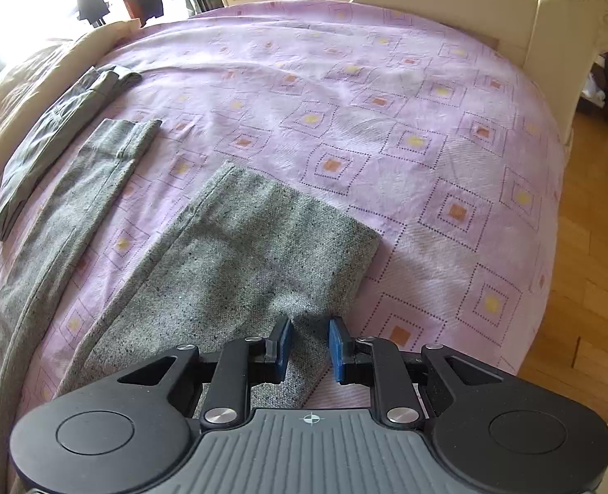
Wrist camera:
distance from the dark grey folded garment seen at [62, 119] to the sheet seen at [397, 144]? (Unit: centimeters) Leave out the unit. 47.8
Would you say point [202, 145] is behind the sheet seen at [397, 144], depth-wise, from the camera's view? Yes
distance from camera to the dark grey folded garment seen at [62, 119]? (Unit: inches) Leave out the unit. 13.2
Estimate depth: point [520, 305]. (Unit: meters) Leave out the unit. 0.143
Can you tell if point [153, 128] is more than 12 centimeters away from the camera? Yes
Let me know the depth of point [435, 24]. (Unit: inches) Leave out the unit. 10.4
